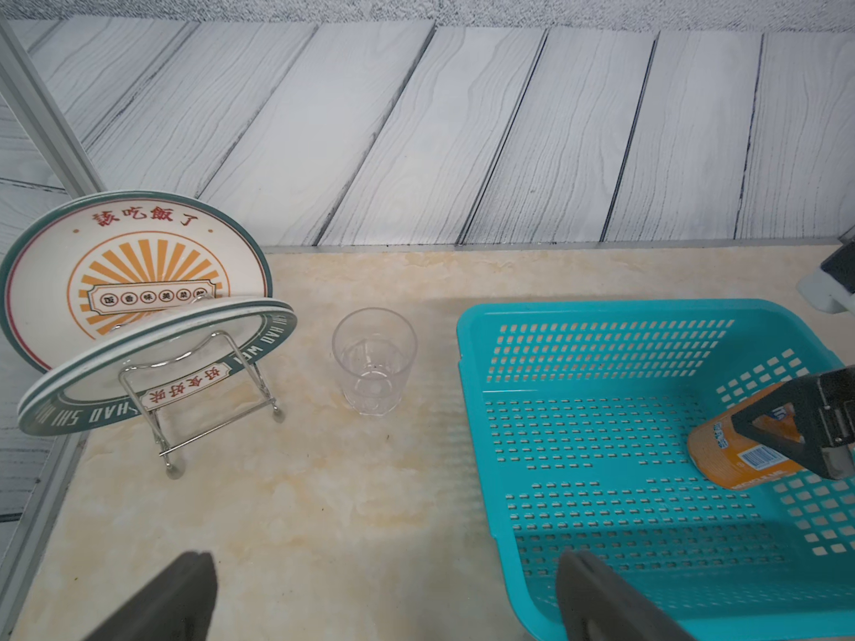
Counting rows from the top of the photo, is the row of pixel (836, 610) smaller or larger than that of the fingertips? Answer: Larger.
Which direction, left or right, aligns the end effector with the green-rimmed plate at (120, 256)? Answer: Left.
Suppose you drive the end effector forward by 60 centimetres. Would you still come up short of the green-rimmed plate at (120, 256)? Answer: No.
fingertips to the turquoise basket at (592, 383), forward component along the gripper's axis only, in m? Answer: Roughly 0.300 metres.
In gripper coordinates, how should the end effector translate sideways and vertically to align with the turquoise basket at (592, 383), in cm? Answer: Right 24.9 centimetres and down 13.6 centimetres.
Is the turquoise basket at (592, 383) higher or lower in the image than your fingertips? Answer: Higher.
